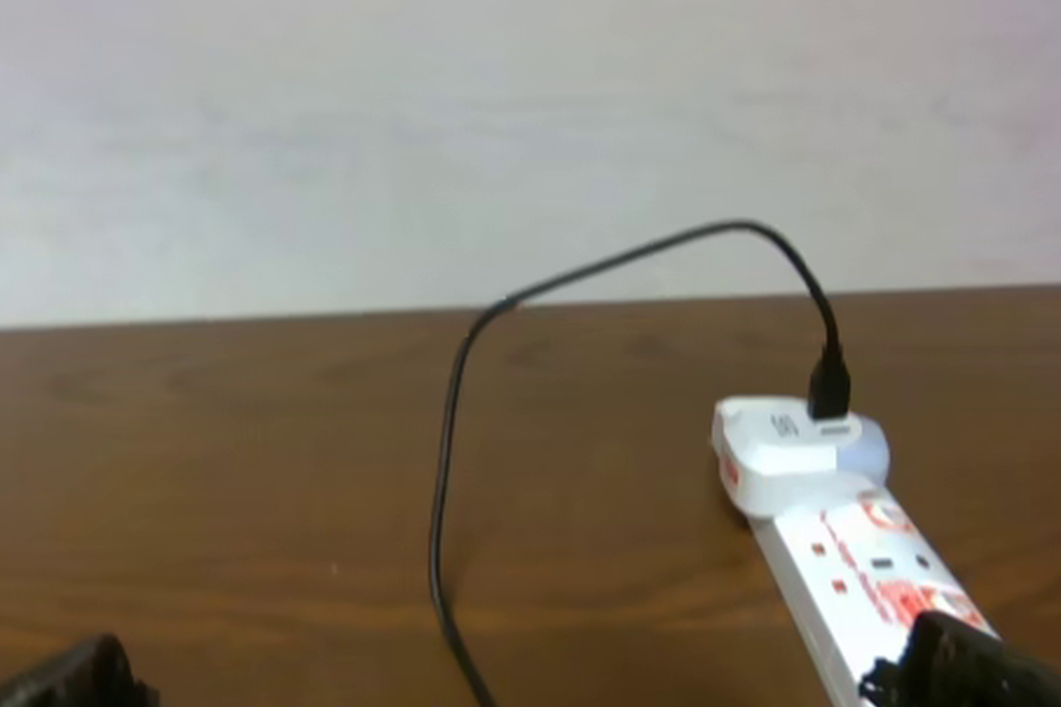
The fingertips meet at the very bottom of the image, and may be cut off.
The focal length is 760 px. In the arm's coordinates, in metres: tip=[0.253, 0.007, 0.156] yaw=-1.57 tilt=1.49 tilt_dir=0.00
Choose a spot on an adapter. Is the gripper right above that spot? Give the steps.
Adapter: at (799, 450)
Going straight down, the gripper lands: below the picture
Error right in the picture ≈ 0.125 m
Error up in the picture ≈ 0.219 m
Picture right, in the arm's axes = (cos(yaw), sin(yaw)) = (cos(-1.57), sin(-1.57)) = (0.001, -1.000)
Picture up, in the arm's axes = (-sin(yaw), cos(yaw)) = (1.000, 0.001)
Move = error right * picture right + error up * picture up = 0.125 * (0.001, -1.000) + 0.219 * (1.000, 0.001) = (0.219, -0.125) m
New position = tip + move = (0.253, 0.007) + (0.219, -0.125) = (0.472, -0.118) m
Length of the move = sqrt(0.219^2 + (-0.125)^2) = 0.252 m
Lined up (within 0.02 m)? 0.252 >= 0.02, so no
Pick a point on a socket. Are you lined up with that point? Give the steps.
Socket: at (853, 574)
Going straight down, the gripper lands: below the picture
Error right in the picture ≈ 0.136 m
Error up in the picture ≈ 0.172 m
Picture right, in the arm's axes = (cos(yaw), sin(yaw)) = (cos(-1.57), sin(-1.57)) = (0.001, -1.000)
Picture up, in the arm's axes = (-sin(yaw), cos(yaw)) = (1.000, 0.001)
Move = error right * picture right + error up * picture up = 0.136 * (0.001, -1.000) + 0.172 * (1.000, 0.001) = (0.172, -0.136) m
New position = tip + move = (0.253, 0.007) + (0.172, -0.136) = (0.425, -0.129) m
Length of the move = sqrt(0.172^2 + (-0.136)^2) = 0.219 m
Lined up (within 0.02 m)? 0.219 >= 0.02, so no
